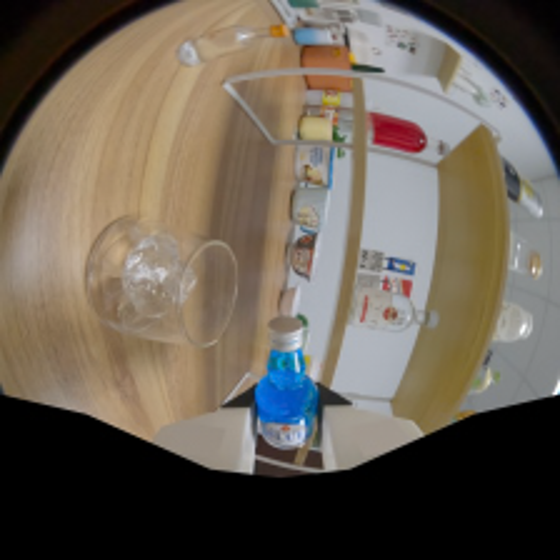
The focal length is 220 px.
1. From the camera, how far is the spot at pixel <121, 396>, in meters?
0.126
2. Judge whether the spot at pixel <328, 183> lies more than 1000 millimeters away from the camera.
no
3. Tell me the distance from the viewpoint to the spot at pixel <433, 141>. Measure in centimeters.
14.7
